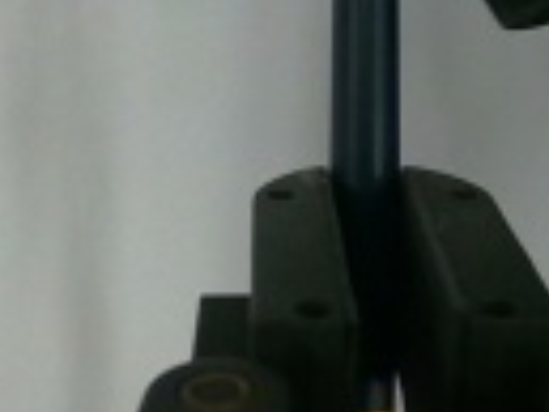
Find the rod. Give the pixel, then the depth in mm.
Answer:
[363, 10], 90 mm

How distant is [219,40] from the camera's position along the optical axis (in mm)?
163

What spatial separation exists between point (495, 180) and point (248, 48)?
0.053 meters

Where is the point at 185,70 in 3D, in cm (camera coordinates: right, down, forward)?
(-1.6, -2.4, 16.2)

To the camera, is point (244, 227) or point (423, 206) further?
point (244, 227)

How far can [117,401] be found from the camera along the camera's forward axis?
6.21 inches

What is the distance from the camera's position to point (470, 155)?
0.173 m

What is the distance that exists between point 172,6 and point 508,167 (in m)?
0.069

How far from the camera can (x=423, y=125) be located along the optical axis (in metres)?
0.171

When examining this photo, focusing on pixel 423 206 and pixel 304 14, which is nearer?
pixel 423 206

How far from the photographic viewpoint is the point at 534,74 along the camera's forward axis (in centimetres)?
17.6

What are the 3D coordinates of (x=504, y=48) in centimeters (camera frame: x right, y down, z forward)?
(4.4, -3.0, 17.5)

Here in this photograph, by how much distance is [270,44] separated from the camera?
0.165m

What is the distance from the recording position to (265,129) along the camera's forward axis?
0.165 m

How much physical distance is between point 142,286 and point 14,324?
2.2cm

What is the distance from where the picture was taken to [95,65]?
0.521 feet

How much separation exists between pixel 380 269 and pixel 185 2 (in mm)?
88
